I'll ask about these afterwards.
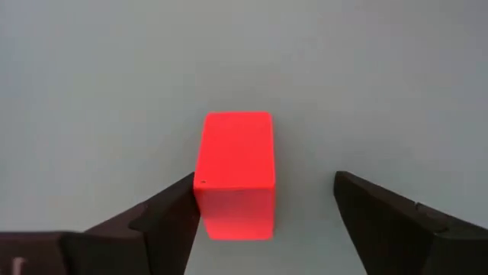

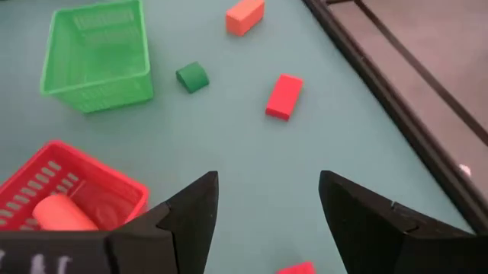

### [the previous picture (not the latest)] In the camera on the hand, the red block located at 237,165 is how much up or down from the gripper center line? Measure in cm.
1.6 centimetres up

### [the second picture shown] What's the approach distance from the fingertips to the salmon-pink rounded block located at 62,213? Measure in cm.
about 7.7 centimetres

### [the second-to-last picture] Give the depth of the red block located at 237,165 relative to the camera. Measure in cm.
about 8.6 centimetres

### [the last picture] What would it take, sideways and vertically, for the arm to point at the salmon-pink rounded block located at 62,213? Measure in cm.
16.8 centimetres left, then 7.9 centimetres down

